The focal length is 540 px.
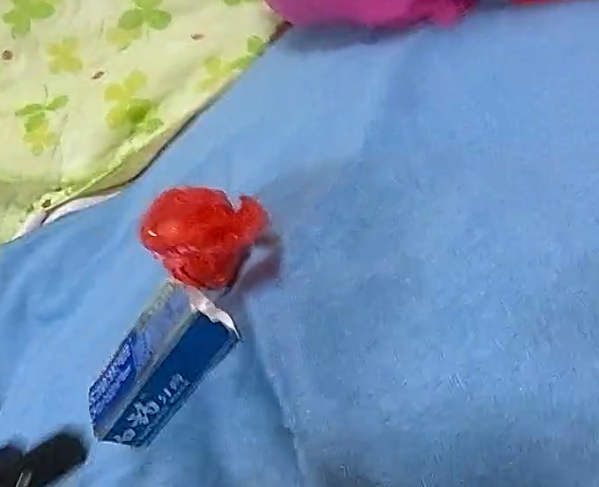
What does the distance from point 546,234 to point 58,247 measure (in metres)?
0.62

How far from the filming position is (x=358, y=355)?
0.712 ft

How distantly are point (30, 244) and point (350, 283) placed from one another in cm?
57.8

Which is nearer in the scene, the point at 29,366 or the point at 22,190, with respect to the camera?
the point at 29,366

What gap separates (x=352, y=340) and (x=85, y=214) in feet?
1.90

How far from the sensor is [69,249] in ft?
2.15

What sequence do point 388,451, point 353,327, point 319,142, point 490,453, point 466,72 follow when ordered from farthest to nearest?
point 319,142, point 466,72, point 353,327, point 388,451, point 490,453

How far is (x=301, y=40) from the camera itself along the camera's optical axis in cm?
61.4

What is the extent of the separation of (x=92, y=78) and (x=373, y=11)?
2.016 ft

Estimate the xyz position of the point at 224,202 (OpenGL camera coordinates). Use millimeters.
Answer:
(-42, 24, -303)

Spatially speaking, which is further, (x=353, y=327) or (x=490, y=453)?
(x=353, y=327)

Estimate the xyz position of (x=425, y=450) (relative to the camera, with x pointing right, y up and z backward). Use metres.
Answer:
(0.043, -0.067, -0.168)

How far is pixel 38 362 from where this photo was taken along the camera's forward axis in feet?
1.82

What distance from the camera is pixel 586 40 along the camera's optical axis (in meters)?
0.25

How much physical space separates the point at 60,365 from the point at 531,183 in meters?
0.45

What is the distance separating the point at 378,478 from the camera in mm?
172

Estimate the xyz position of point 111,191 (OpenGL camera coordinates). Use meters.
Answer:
(-0.274, 0.084, -0.770)

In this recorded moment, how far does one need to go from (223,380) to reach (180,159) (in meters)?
0.41

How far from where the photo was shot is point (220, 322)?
0.27 m

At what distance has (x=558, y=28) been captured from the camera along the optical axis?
0.907 feet

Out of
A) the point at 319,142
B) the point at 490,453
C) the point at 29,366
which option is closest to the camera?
the point at 490,453

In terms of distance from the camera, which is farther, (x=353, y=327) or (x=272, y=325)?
(x=272, y=325)

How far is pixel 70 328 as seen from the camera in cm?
53.3
